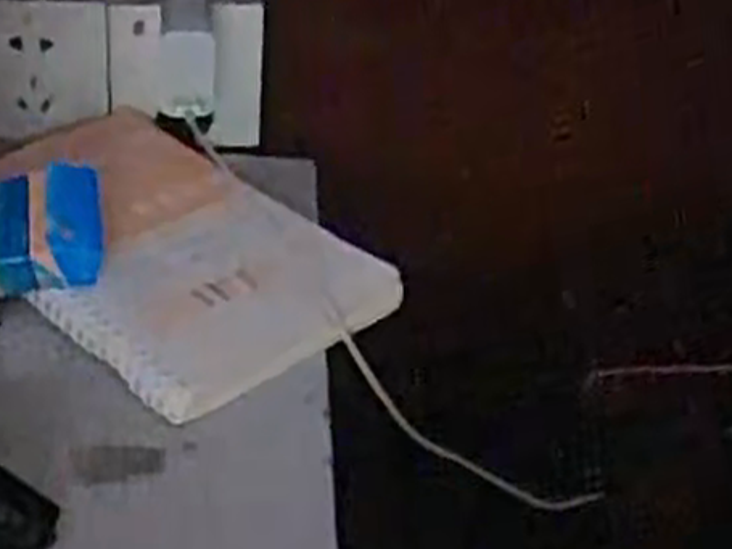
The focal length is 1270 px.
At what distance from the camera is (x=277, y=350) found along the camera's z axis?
583 mm

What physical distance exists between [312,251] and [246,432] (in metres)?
0.12

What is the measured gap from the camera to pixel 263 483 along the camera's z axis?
20.78 inches

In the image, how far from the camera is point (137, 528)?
0.49 m

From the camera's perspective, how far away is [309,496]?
1.738ft

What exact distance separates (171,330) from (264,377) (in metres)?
0.05

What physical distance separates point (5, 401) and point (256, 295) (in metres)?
0.14

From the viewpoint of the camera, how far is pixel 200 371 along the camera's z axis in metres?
0.56

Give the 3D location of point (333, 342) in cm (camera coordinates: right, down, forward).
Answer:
(-1.7, 3.2, 59.6)

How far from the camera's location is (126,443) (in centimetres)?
52.2

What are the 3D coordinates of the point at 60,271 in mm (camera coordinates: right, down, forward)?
(-141, -1, 571)

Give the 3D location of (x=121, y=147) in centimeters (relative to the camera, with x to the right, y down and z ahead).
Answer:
(-13.6, -7.0, 68.9)

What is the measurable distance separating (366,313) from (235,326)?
6.6 cm

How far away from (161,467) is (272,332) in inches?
3.83

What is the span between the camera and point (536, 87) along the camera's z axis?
0.78 meters

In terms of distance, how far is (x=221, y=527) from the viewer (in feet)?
1.67

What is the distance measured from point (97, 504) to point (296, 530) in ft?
0.27

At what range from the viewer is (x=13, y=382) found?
21.29 inches
